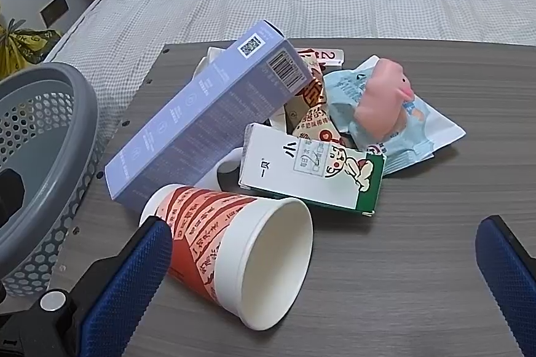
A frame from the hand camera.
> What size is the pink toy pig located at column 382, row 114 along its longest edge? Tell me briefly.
Probably 1.9 inches.
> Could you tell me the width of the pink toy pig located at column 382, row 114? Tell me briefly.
Maybe 1.1 inches.
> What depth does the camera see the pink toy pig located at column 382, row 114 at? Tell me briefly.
It's roughly 9.3 inches from the lens.
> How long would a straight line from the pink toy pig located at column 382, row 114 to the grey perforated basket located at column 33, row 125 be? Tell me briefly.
Around 17.2 inches, point to point.
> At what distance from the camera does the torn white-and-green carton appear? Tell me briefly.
Approximately 8.5 inches.
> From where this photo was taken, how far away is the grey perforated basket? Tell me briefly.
About 15.1 inches.
